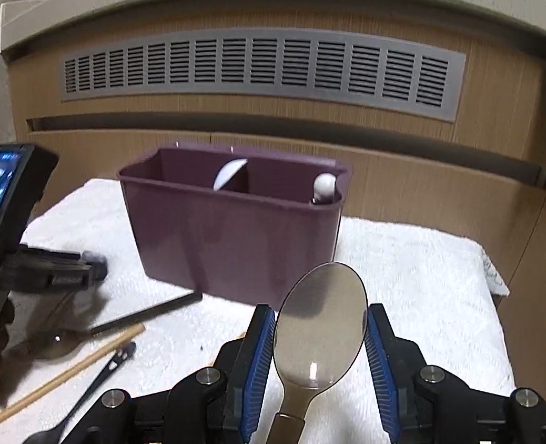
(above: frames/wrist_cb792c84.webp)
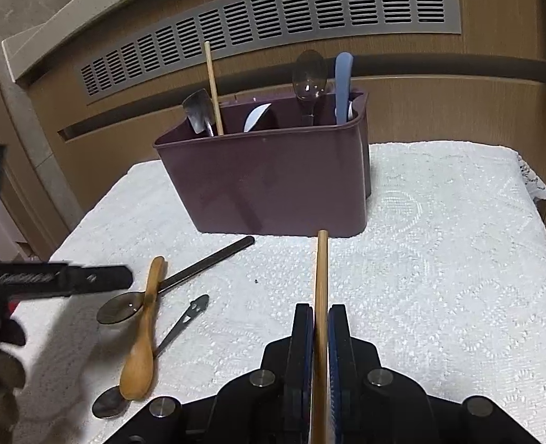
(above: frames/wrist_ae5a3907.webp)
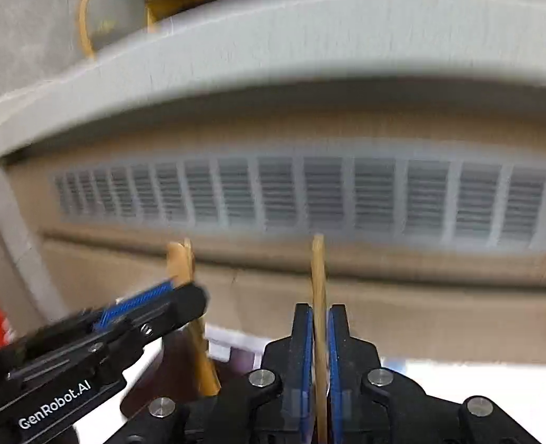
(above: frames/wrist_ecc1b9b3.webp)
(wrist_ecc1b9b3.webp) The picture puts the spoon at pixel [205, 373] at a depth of 218mm.
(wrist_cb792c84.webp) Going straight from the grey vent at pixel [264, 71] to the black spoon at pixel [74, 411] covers 372mm.
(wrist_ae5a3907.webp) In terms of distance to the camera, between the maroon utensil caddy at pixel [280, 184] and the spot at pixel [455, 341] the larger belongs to the maroon utensil caddy at pixel [280, 184].
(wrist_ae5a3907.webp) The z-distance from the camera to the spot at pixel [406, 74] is 328mm.
